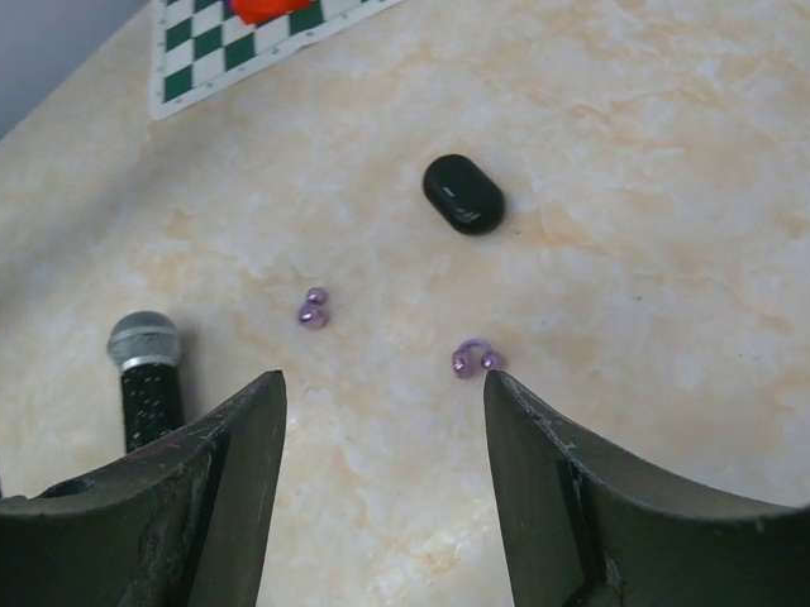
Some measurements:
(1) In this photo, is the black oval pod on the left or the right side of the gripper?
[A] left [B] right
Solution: B
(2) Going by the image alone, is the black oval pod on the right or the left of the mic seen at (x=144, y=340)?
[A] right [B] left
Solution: A
